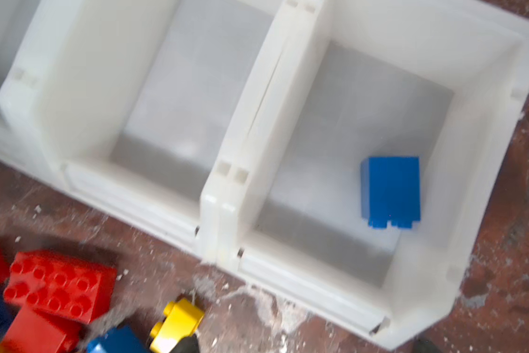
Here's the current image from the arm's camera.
To check whether a tray fits between them, you run a ruler from the blue lego at (392, 186) toward the red lego at (66, 286). Which way in the picture does it point, right or left?
=> left
If the blue lego at (392, 186) is dragged toward the red lego at (66, 286), which side of the blue lego at (392, 186) leads, right or left?
=> left
If pixels are streamed from the bottom row upward, does the red lego at (66, 286) arrive after the blue lego at (392, 186)?
=> no
